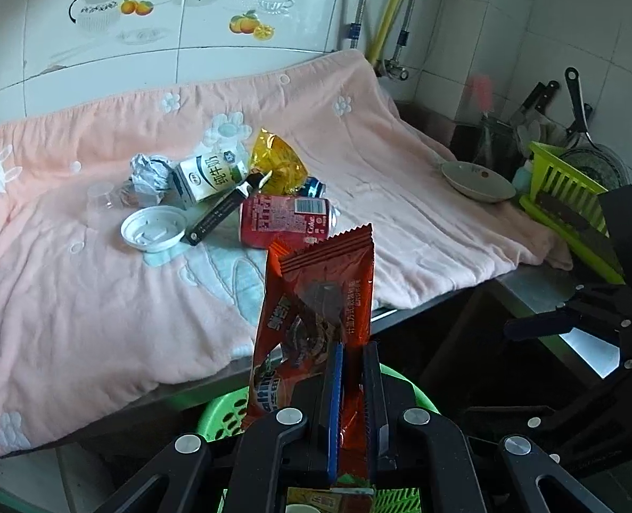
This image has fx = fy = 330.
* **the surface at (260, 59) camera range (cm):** 59.5
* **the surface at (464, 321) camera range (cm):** 53.7
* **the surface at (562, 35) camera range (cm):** 55.9
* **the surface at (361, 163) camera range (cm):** 67.3
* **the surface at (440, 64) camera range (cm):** 73.5
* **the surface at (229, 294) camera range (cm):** 34.4
